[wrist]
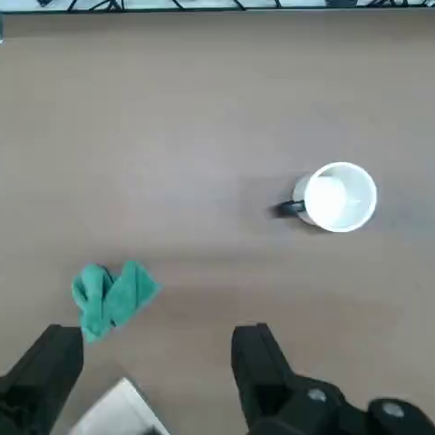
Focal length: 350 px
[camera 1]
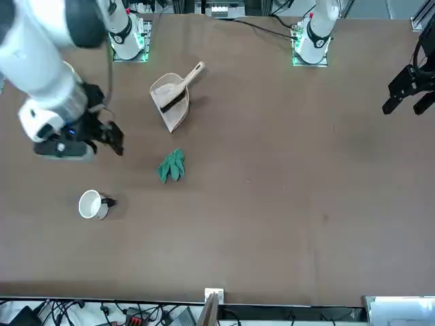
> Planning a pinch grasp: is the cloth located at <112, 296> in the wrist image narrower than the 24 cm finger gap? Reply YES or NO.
YES
